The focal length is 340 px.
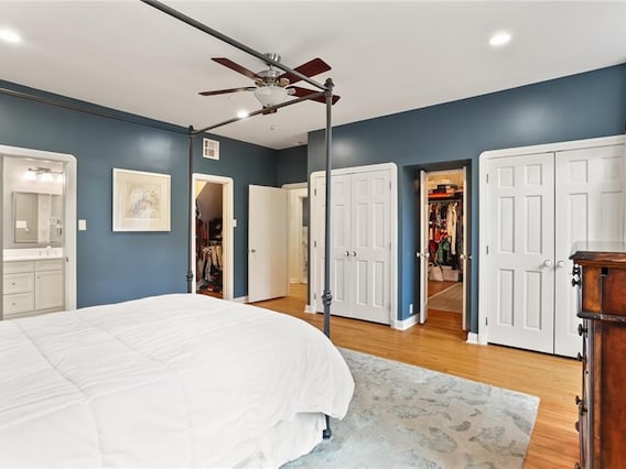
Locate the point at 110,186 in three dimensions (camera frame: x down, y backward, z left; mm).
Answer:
(-577, -4065, 2436)

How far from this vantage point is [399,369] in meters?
3.00

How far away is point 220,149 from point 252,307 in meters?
3.71

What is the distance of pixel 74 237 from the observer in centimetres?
375

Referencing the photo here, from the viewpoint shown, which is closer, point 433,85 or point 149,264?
point 433,85

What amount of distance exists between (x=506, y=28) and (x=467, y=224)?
7.00 ft

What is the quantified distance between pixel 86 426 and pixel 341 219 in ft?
13.2

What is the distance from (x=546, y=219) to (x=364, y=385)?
7.97 feet

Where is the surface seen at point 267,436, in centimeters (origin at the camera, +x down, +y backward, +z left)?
(94, -158, 21)

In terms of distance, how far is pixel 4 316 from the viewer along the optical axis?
4.14 metres

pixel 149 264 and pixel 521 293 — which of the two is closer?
pixel 521 293

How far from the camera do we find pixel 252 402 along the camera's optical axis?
1.43 meters

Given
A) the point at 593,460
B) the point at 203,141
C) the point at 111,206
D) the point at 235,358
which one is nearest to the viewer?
the point at 593,460

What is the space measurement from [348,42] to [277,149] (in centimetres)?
370

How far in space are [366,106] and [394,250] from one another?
5.86 ft

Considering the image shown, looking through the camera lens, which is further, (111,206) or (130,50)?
(111,206)

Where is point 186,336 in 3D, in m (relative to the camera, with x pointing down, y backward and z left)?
(0.48, -1.58, 0.59)

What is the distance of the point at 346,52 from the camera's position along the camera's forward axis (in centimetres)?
276

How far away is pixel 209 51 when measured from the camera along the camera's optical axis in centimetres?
273

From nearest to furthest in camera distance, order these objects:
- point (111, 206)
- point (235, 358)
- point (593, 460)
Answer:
point (593, 460), point (235, 358), point (111, 206)

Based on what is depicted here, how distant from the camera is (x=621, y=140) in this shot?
3038 mm

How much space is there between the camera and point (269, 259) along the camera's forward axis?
5957 mm

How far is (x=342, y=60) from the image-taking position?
9.48ft
